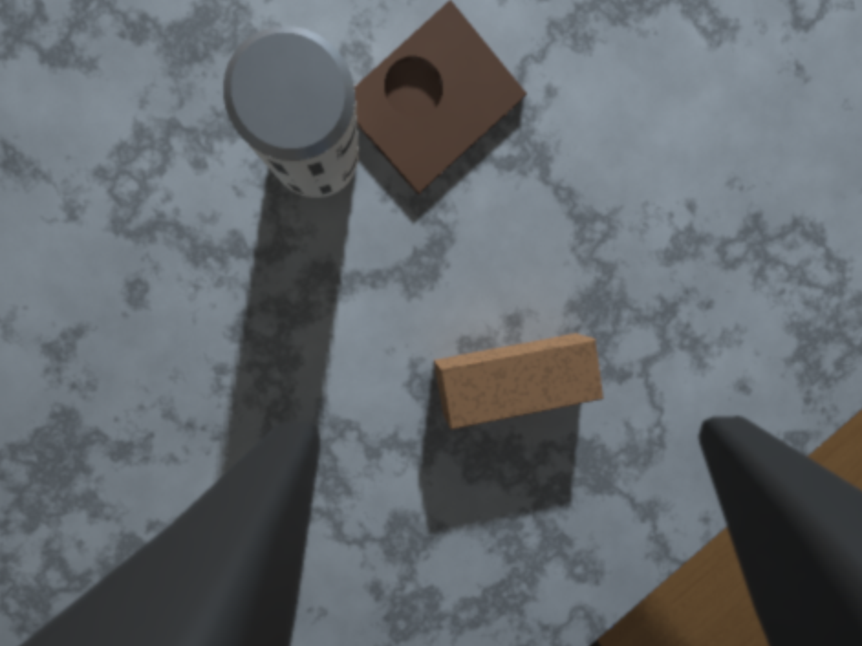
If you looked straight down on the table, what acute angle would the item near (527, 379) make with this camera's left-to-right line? 10 deg
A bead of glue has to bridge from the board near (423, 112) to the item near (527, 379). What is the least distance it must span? 4.1 inches
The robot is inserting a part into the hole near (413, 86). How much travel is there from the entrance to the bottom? 0.3 inches
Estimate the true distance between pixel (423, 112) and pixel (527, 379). 7.0 inches
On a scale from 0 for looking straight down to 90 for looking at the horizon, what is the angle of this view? 7 deg
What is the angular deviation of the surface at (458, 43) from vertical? 90 deg
